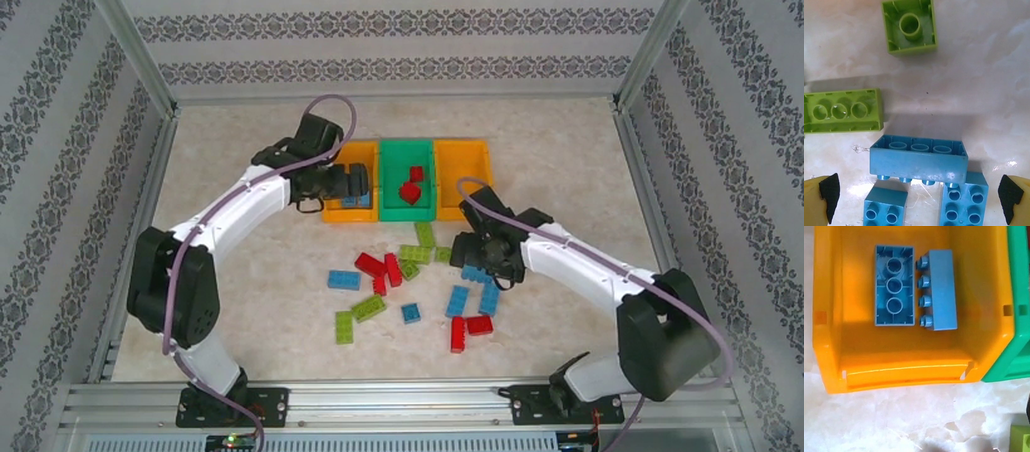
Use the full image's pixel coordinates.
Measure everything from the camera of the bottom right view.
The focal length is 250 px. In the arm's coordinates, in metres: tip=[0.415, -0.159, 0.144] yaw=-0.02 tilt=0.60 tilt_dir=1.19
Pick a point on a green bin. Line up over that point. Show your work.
Green bin: pixel (1014, 244)
Where the gripper would land: (879, 364)
Offset right in the picture ≈ 0.080 m
Offset up in the picture ≈ 0.079 m
Picture right, in the arm's axes = (cos(yaw), sin(yaw)) = (cos(-0.02), sin(-0.02)) = (1.000, -0.020)
Picture up, in the arm's axes = (-sin(yaw), cos(yaw)) = (0.020, 1.000)
Move = offset right × picture right + offset up × picture up = 0.080 × (1.000, -0.020) + 0.079 × (0.020, 1.000) = (0.082, 0.077) m
Target = tip + move = (0.415, -0.159) + (0.082, 0.077) = (0.497, -0.082) m
Distance to move = √(0.082² + 0.077²) = 0.112 m
Lined up before the move (within 0.02 m)? 0.112 ≥ 0.02, so no
